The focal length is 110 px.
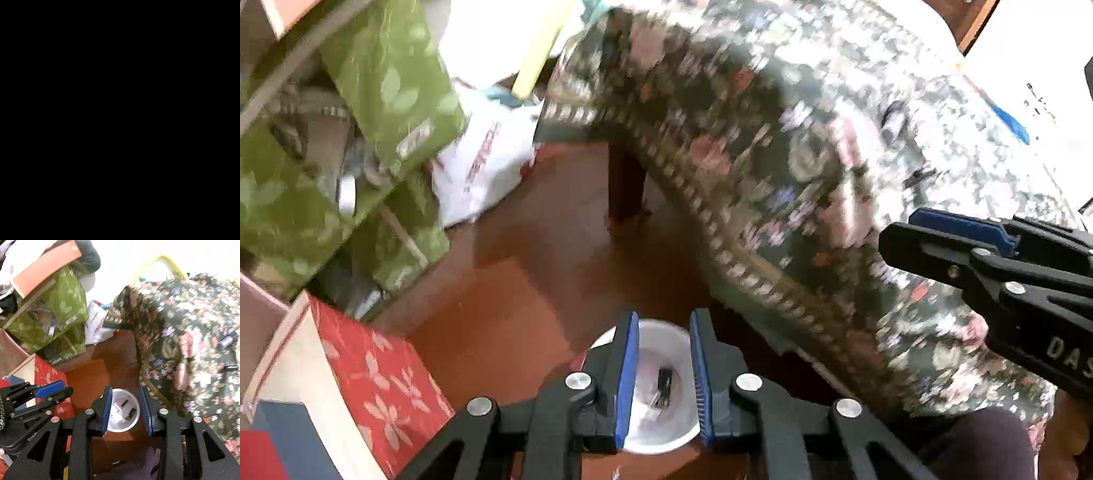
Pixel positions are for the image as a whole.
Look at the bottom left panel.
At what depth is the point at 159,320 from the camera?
9.15 inches

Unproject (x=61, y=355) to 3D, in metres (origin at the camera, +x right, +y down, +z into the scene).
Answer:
(-0.440, -0.037, 0.776)

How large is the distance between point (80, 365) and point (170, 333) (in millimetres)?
717

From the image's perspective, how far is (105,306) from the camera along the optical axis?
2.823 ft

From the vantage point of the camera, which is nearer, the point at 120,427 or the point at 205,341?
the point at 205,341

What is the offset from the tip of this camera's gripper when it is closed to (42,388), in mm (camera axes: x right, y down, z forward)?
(-129, 4, 16)

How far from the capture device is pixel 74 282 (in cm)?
42.0

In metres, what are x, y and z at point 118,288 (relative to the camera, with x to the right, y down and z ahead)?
(-0.014, -0.615, 0.851)

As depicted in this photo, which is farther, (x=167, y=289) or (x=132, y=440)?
(x=132, y=440)

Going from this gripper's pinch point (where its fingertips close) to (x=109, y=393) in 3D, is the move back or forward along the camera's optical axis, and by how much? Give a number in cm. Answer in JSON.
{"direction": "back", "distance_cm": 2.5}

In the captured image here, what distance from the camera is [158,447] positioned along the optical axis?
0.46m

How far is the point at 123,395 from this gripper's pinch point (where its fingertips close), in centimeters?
41.6

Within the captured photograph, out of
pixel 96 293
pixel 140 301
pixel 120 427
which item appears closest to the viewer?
pixel 140 301

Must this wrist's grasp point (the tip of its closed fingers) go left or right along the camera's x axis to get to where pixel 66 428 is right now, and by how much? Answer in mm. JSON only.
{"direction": "left", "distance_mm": 42}

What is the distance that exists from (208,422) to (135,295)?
1.258ft

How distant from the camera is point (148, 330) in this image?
29.2 centimetres

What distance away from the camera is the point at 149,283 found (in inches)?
12.49

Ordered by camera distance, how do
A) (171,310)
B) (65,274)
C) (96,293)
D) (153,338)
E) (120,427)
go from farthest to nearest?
(96,293), (120,427), (65,274), (153,338), (171,310)

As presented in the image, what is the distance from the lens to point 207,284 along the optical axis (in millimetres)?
297

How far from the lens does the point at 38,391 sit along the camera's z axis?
0.14 m

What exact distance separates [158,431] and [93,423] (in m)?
0.04

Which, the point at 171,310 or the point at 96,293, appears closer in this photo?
the point at 171,310

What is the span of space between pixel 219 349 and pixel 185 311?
12.0 cm

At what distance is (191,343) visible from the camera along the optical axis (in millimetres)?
183

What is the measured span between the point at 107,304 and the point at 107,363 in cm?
51.9

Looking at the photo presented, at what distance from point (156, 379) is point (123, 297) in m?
0.30

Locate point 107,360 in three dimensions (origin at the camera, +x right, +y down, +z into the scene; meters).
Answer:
(-0.088, 0.006, 0.778)
